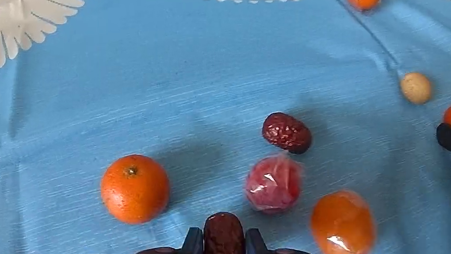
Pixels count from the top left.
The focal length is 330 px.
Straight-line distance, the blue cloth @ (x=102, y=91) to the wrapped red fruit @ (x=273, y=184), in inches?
roughly 5.5 in

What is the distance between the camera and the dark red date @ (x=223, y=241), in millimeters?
roughly 137 mm

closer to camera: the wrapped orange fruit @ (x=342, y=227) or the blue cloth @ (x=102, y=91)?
the wrapped orange fruit

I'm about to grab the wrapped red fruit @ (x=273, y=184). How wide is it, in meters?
roughly 0.030 m

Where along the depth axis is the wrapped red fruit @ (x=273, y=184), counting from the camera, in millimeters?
roughly 173 mm

